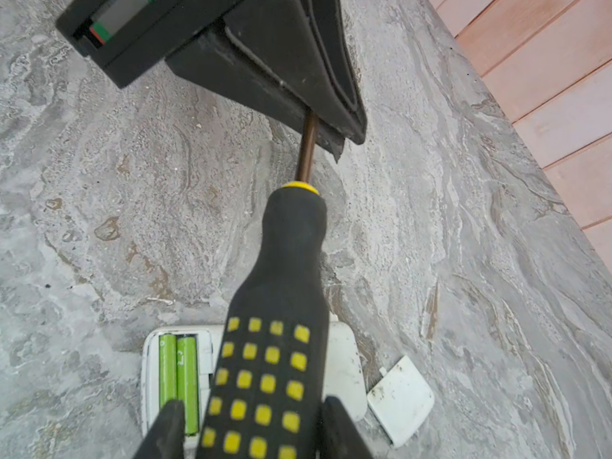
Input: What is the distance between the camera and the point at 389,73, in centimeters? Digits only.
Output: 44.6
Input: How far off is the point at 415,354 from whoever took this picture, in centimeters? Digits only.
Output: 31.7
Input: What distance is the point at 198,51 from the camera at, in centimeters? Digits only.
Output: 11.3
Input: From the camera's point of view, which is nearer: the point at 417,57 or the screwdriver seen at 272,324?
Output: screwdriver seen at 272,324
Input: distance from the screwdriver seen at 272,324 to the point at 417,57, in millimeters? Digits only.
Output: 472
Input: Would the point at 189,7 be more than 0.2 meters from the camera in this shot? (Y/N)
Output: N
